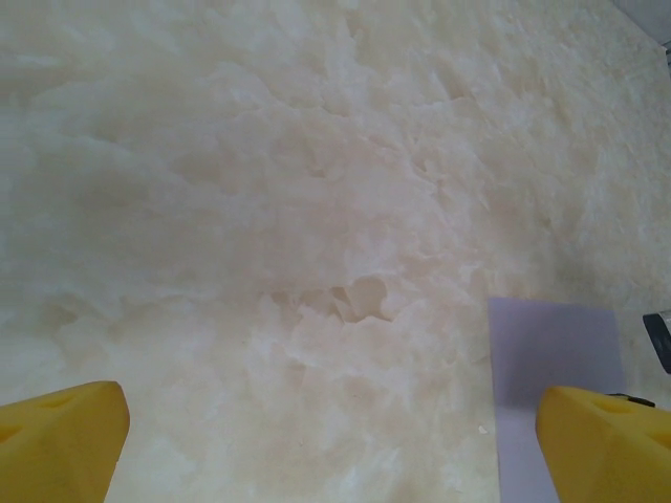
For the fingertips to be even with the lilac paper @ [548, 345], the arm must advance 19.9 centimeters.
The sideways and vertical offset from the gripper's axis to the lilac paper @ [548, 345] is 17.7 centimeters to the right and 14.0 centimeters down.
